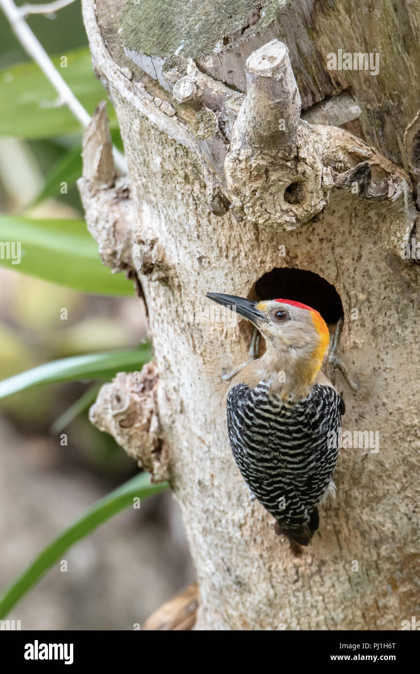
[INFO] the woodpecker z distance from camera: 485mm
[INFO] the broken branch stub seen at (274, 148)–the woodpecker seen at (285, 414) distance: 157mm
[INFO] camera range to the point at (411, 456): 487mm
[INFO] depth at the point at (331, 360): 493mm
